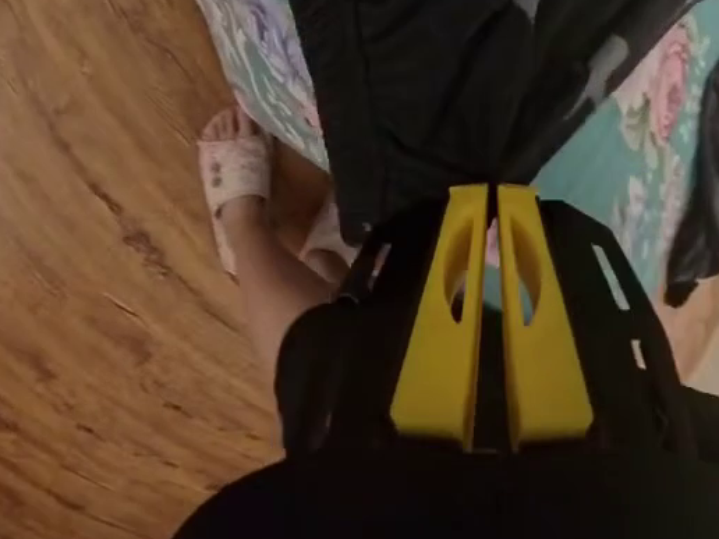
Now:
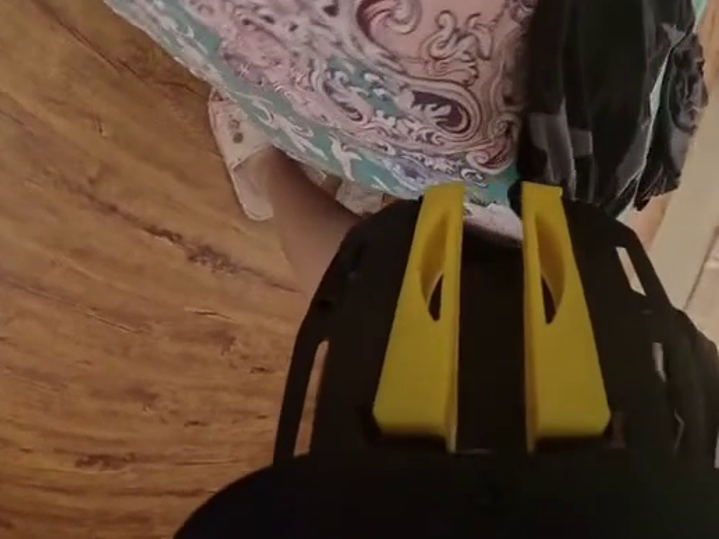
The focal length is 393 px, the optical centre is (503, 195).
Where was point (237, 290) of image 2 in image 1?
[167, 298]
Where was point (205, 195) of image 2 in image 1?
[158, 174]
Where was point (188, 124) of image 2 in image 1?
[164, 93]
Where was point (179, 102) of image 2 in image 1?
[161, 66]
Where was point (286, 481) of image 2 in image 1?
on the gripper
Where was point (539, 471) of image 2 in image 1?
on the gripper
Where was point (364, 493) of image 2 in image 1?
on the gripper
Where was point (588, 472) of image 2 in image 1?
on the gripper
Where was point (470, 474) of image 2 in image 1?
on the gripper
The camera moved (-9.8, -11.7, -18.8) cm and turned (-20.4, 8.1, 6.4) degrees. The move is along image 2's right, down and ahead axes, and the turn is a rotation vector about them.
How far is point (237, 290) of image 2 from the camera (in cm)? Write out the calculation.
Same point in image 1: (167, 298)
Lens distortion: too large to triangulate
Depth ≈ 64.1 cm
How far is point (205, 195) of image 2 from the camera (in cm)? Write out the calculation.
Same point in image 1: (158, 174)
Lens distortion: too large to triangulate
Depth ≈ 54.3 cm
